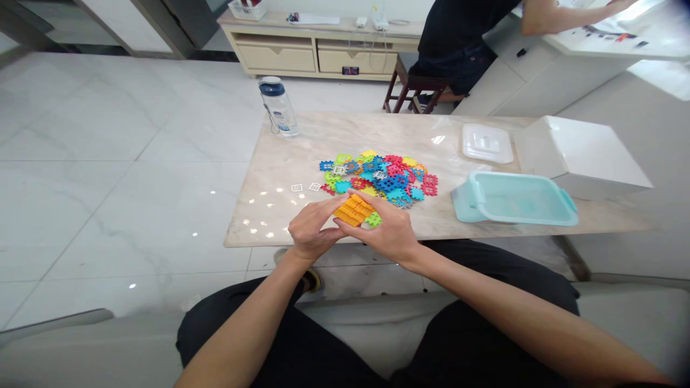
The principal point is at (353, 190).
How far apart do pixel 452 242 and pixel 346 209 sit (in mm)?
428

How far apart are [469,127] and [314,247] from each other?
2.864 ft

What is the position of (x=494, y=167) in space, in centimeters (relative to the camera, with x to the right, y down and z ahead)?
(53.6, -11.7, 64.8)

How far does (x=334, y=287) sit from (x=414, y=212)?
2.047ft

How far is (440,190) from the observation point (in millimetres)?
564

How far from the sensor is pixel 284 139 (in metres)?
0.632

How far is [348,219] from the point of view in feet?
0.817

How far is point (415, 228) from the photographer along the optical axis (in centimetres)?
49.2

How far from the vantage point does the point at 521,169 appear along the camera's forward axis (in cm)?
63.9

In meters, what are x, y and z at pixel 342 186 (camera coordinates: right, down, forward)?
(-0.035, -0.019, 0.527)

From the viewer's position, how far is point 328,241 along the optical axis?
0.882ft

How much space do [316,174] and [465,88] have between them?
3.973ft

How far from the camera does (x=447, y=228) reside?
49.9 centimetres

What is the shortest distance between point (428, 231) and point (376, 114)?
66.6cm

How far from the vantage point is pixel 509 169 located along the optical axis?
649mm

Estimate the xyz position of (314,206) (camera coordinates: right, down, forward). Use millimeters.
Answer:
(-63, 34, 276)

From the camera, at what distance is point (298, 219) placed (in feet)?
0.865
